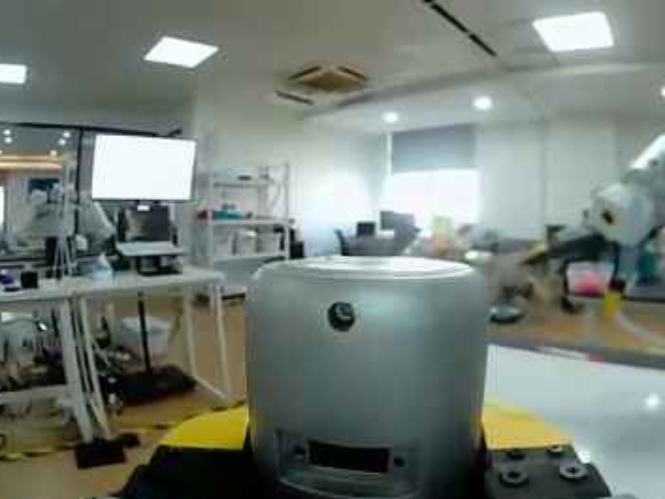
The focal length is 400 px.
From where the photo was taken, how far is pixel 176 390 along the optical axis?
2163 millimetres

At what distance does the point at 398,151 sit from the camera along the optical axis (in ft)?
19.286

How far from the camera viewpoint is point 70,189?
2335mm

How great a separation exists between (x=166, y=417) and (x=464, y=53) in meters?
3.796

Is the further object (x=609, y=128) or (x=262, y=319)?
(x=609, y=128)

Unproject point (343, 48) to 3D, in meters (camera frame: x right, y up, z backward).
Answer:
(0.072, 1.883, -3.403)

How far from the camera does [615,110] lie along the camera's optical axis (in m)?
3.844

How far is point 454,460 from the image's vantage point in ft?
0.220

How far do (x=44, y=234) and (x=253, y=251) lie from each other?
279.8 centimetres

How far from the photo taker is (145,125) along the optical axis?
203.00 inches

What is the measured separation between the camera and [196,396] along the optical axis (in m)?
2.171

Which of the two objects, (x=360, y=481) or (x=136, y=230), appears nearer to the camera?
(x=360, y=481)

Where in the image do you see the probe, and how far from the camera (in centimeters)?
[364, 473], 6.7 centimeters

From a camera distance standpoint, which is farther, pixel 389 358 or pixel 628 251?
pixel 628 251

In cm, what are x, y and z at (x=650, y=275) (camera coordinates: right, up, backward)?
(151.3, -13.9, -146.6)

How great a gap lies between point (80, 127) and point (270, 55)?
124.24 inches

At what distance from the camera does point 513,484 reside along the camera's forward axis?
5.9 cm

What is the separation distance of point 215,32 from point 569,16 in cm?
291.1
